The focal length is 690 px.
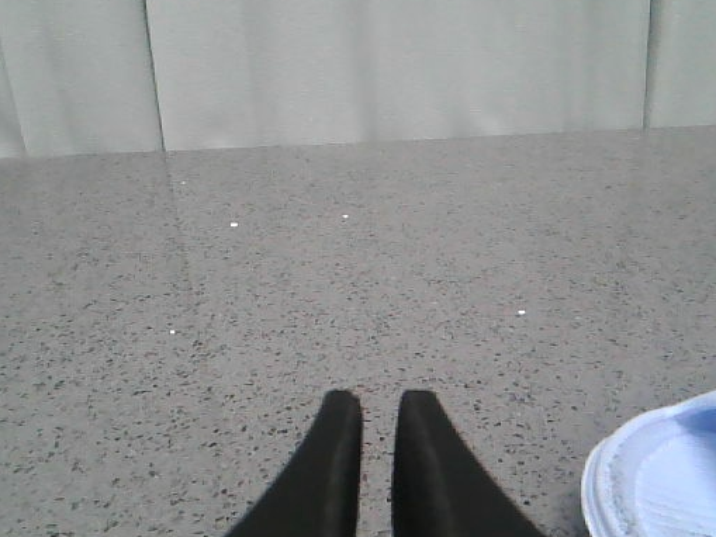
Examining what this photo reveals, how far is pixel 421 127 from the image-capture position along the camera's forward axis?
64.1 centimetres

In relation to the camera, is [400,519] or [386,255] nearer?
[400,519]

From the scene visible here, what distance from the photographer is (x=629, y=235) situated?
406 millimetres

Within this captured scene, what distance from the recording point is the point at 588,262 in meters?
0.377

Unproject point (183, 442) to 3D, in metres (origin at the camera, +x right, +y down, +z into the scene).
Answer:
(-0.063, 0.063, 0.257)

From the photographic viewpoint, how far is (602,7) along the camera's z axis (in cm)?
59.5

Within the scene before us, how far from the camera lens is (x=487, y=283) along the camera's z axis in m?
0.359

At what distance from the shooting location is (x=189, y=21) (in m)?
0.575

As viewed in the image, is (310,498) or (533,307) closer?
(310,498)

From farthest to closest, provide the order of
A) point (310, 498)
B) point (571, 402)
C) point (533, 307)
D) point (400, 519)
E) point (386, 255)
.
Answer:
point (386, 255) > point (533, 307) > point (571, 402) > point (400, 519) > point (310, 498)

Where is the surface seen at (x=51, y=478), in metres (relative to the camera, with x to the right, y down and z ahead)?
(-0.104, 0.071, 0.244)

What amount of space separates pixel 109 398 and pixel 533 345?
7.02 inches

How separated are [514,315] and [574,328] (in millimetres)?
28

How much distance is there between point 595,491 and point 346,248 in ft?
0.804

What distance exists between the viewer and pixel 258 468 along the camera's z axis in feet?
0.794

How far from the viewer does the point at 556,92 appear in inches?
24.51

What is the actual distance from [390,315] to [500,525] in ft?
0.846

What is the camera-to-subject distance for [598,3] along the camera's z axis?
594 mm

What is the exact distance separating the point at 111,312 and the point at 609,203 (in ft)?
1.036

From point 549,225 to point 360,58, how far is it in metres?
0.268

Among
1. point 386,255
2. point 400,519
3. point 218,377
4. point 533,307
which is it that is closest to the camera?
point 400,519

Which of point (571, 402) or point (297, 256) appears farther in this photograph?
point (297, 256)

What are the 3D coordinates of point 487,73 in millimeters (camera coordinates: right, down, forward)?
(116, -175, 615)
